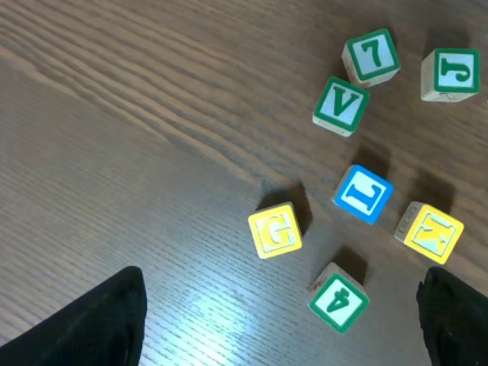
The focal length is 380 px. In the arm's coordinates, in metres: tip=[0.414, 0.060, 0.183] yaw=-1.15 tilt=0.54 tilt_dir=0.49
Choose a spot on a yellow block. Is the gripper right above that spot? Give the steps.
Yellow block: pixel (274, 230)
Where the gripper would land: (285, 225)
Offset right in the picture ~ -0.008 m
Offset up in the picture ~ -0.003 m
Picture right, in the arm's axes = (cos(yaw), sin(yaw)) = (cos(-1.15), sin(-1.15)) = (0.408, -0.913)
Picture up, in the arm's axes = (-sin(yaw), cos(yaw)) = (0.913, 0.408)
Move = offset right * picture right + offset up * picture up = -0.008 * (0.408, -0.913) + (-0.003) * (0.913, 0.408) = (-0.006, 0.006) m
Goal = tip + move = (0.414, 0.060) + (-0.006, 0.006) = (0.408, 0.066) m
Distance to move = sqrt((-0.006)**2 + 0.006**2) = 0.008 m
Lined up (within 0.02 m)? 0.008 < 0.02, so yes
